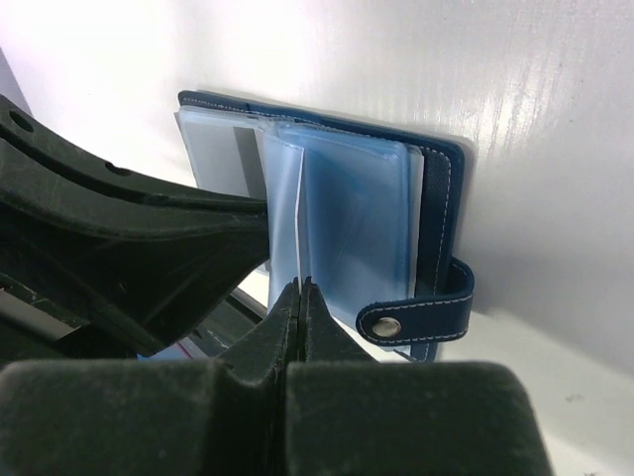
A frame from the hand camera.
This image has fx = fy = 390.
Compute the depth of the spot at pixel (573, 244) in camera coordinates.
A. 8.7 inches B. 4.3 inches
B

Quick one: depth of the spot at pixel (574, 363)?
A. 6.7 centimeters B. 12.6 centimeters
B

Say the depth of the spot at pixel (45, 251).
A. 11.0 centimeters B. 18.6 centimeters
A

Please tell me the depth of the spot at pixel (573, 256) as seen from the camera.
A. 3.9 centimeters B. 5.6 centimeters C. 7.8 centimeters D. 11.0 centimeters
D

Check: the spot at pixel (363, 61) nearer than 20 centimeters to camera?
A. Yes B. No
A

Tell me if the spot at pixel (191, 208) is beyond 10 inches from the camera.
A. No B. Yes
A

